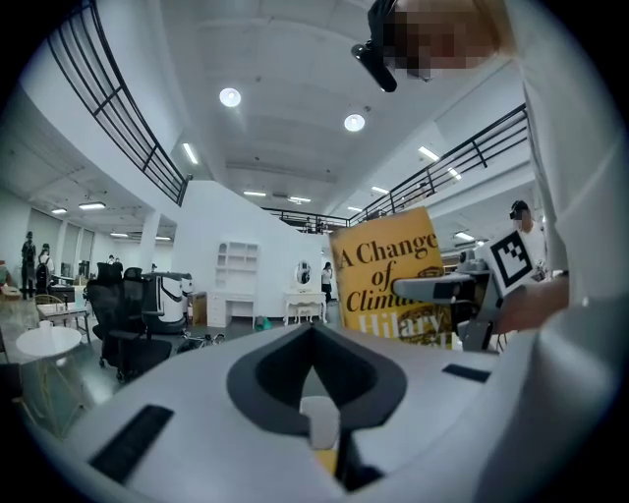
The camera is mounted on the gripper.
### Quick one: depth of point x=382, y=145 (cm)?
398.9

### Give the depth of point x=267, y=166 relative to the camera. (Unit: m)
6.069

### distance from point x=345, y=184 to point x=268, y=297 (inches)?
231.7

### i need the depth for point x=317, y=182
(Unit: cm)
708.9

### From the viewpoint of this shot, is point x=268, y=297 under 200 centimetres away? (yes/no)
No.

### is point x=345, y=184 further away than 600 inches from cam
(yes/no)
No.

